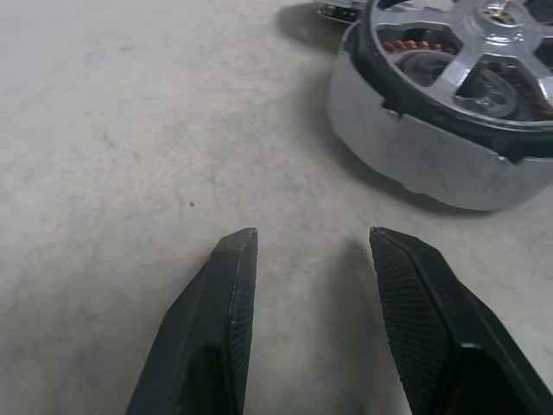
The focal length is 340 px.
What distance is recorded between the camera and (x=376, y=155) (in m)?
0.091

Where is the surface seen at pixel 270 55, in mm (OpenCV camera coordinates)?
(-3, -62, 138)

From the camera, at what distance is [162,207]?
0.093 meters

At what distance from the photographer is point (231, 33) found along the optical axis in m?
0.145

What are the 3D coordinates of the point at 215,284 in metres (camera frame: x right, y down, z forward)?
(-0.013, 0.016, 0.072)

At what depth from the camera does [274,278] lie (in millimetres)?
79

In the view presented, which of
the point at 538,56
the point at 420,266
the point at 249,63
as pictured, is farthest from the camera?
the point at 249,63

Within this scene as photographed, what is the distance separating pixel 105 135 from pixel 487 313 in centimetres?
11.1

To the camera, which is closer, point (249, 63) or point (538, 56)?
point (538, 56)

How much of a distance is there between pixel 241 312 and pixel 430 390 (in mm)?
40

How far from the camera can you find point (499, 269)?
3.25 inches

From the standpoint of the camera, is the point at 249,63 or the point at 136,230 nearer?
the point at 136,230

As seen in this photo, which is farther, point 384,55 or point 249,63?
point 249,63

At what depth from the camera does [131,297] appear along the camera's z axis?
7.4 cm

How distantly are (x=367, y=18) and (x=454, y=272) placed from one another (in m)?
0.072

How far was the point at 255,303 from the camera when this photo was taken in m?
0.073

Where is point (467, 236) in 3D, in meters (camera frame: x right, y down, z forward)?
(0.049, 0.007, 0.089)

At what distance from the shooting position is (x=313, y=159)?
4.27 inches

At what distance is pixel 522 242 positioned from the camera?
0.092m

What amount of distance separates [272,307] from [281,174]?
44 mm

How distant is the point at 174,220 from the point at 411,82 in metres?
0.069

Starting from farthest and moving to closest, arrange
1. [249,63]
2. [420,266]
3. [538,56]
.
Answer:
[249,63], [538,56], [420,266]

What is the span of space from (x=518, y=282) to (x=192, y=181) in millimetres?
88
